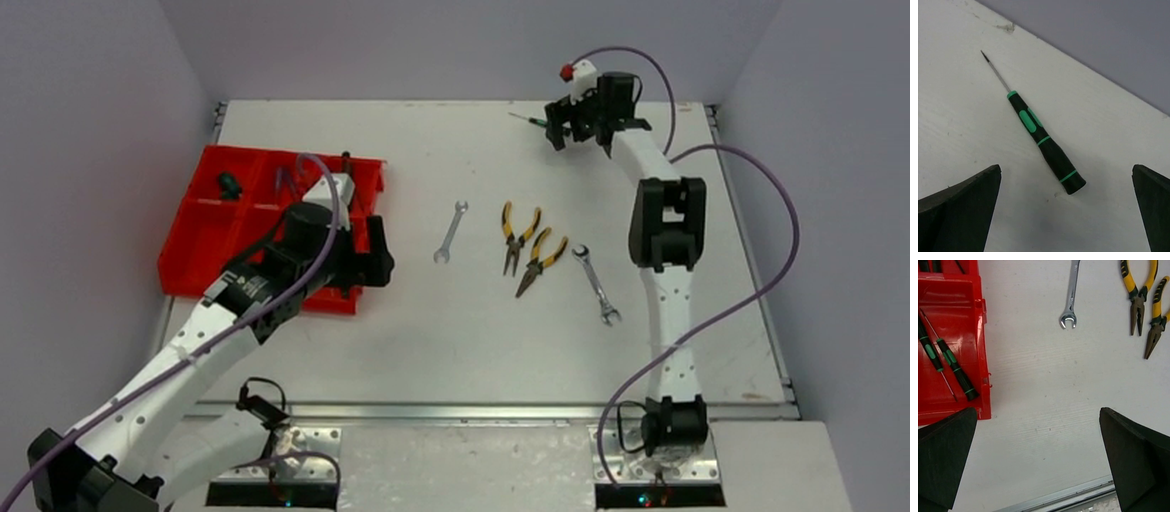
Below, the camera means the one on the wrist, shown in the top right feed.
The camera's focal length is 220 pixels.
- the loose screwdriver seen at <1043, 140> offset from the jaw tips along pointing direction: 34 mm.
